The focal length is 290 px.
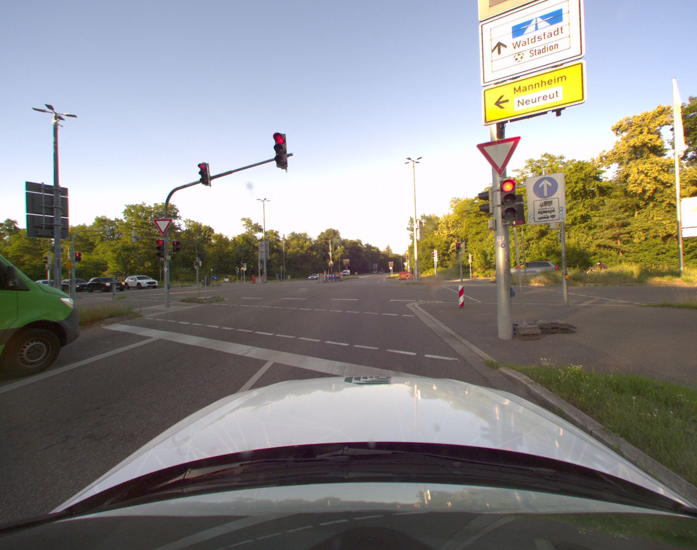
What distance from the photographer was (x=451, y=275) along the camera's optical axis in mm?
47422

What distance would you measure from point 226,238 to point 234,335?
239 ft

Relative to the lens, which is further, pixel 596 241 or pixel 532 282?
pixel 596 241

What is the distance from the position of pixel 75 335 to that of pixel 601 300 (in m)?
15.1

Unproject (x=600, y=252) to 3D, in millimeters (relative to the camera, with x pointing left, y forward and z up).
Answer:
(-29857, 32384, 2565)

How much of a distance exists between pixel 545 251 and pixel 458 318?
118 ft

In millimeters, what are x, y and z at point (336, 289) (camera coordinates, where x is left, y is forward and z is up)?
(803, 20562, -1051)

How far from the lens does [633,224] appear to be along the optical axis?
3215 cm

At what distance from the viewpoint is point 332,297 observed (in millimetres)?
15148

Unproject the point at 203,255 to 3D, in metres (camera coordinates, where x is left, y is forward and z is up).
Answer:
(37.42, 77.12, 5.01)

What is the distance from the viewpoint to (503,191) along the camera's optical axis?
551 cm

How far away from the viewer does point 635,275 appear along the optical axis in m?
15.9

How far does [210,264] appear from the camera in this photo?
68488 mm

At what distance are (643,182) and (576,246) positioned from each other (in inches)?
356

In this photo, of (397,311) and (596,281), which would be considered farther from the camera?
(596,281)

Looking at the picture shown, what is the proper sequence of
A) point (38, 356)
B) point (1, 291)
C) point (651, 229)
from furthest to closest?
point (651, 229) > point (38, 356) > point (1, 291)

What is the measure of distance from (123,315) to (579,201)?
53.3 metres

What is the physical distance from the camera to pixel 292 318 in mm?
9268

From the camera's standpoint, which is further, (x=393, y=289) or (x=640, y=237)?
(x=640, y=237)

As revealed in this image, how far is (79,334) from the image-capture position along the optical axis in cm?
550

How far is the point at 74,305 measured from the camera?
5389 mm

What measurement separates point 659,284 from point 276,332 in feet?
62.2

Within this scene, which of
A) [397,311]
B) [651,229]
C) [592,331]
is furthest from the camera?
[651,229]
